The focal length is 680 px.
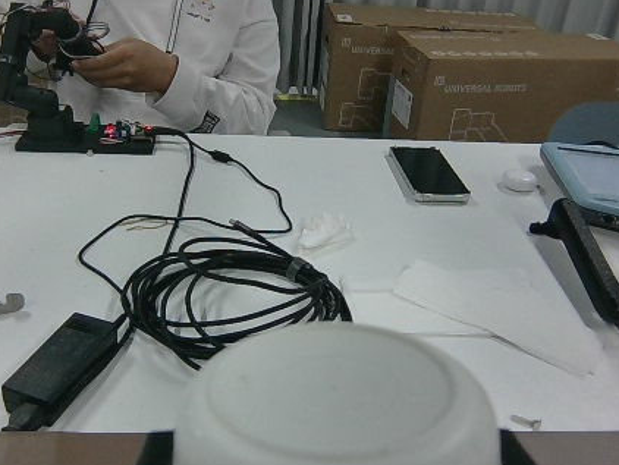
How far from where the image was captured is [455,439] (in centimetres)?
11.4

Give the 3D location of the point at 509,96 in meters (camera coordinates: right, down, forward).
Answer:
(0.757, -0.517, 2.612)

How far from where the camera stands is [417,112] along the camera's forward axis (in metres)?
2.607

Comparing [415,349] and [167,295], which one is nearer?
[415,349]

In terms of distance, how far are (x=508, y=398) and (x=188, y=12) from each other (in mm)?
962

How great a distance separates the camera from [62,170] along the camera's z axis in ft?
3.060

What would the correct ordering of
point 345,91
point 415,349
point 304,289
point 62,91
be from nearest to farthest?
point 415,349 < point 304,289 < point 62,91 < point 345,91

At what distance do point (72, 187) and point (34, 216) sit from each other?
0.278ft

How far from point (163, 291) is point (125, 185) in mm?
251

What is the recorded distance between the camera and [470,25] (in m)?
2.974

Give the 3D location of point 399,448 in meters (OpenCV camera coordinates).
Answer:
(0.014, 0.034, 0.110)

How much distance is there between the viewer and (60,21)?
3.361ft

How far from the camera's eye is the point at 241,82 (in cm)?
132.5

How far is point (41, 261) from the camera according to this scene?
0.741 m

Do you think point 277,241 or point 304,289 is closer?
point 304,289

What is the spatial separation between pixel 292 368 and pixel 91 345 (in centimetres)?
50.3

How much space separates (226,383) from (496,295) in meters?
0.669

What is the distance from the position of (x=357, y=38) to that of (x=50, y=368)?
2.514 m

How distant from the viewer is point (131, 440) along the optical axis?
1.452ft

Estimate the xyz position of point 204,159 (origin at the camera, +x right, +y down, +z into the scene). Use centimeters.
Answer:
(-15.5, -10.8, 99.9)

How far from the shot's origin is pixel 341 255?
80.0 centimetres

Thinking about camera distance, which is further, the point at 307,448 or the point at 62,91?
the point at 62,91

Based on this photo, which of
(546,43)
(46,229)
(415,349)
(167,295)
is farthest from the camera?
(546,43)
